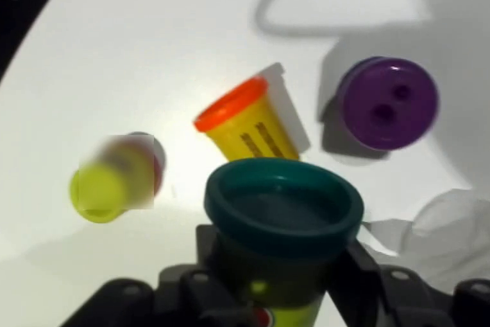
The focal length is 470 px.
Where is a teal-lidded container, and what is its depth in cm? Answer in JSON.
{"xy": [283, 205], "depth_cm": 16.7}
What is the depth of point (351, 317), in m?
0.141
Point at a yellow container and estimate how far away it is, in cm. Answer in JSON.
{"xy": [240, 122], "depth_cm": 27.2}
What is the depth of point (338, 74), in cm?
28.7
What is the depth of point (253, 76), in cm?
30.1
